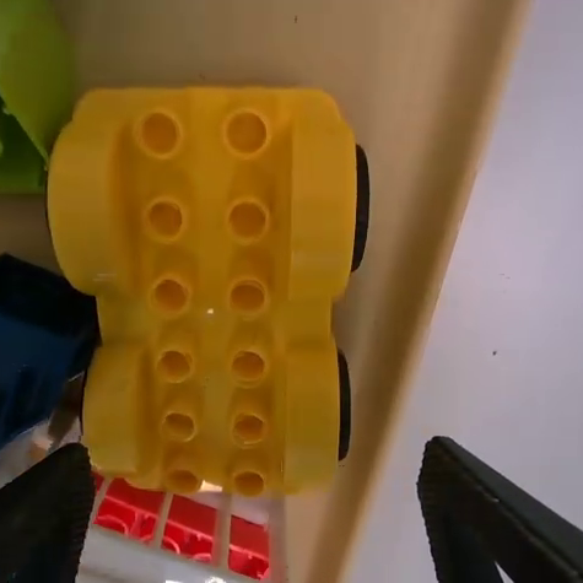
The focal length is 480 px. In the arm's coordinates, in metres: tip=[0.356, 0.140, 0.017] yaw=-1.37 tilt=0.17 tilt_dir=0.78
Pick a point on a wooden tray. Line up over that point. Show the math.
Wooden tray: at (454, 178)
Spot straight below the gripper: (261, 432)
Gap right in the image: about 0.043 m
Gap up in the image: about 0.052 m
Image right, in the arm's axes = (cos(yaw), sin(yaw)) = (cos(-1.37), sin(-1.37)) = (0.199, -0.980)
Image up, in the arm's axes = (-sin(yaw), cos(yaw)) = (0.980, 0.199)
Move = gap right * image right + gap up * image up = 0.043 * (0.199, -0.980) + 0.052 * (0.980, 0.199) = (0.060, -0.032) m
Goal = tip + move = (0.356, 0.140) + (0.060, -0.032) = (0.416, 0.108) m
Distance to move = sqrt(0.060^2 + (-0.032)^2) = 0.068 m
Already lined up (within 0.02 m)? 0.068 >= 0.02, so no
